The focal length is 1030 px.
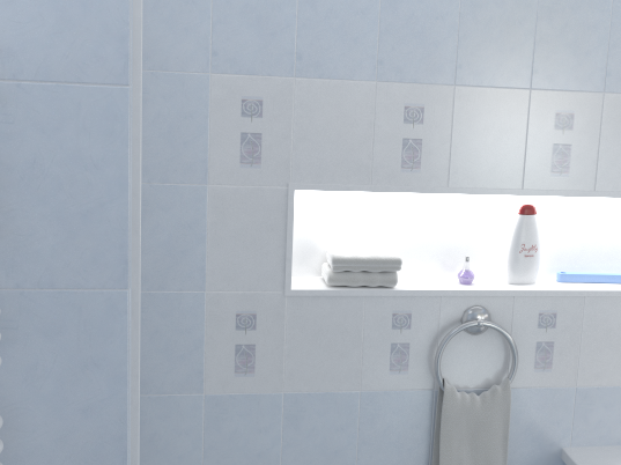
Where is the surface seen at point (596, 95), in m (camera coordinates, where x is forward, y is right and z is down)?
(3.29, 0.93, -0.44)

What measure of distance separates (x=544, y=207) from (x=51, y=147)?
7.34 ft

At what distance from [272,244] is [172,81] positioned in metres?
0.58

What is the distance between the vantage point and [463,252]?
139 inches

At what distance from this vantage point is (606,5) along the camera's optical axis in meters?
3.25

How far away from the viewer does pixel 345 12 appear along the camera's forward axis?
3125mm

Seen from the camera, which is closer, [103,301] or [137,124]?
[103,301]

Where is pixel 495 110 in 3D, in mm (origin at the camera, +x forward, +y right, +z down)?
(3250, 589, -388)

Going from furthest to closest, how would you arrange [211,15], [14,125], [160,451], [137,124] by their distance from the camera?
[160,451], [211,15], [137,124], [14,125]

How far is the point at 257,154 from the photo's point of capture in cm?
316

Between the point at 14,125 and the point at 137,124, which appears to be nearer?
the point at 14,125

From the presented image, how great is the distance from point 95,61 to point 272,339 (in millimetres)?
1737

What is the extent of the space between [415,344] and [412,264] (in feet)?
0.98

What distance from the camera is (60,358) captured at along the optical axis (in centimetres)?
172

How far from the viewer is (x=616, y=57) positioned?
3285 millimetres

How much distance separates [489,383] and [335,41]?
124 centimetres

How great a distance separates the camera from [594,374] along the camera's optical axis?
3467 millimetres

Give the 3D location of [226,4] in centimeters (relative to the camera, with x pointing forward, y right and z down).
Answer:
(307, -25, -67)

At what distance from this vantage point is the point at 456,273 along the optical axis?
3527 millimetres

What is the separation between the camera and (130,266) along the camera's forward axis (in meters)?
1.72

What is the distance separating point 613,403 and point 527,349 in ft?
1.27

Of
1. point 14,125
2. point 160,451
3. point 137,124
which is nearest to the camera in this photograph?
point 14,125

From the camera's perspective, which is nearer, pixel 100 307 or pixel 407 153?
pixel 100 307
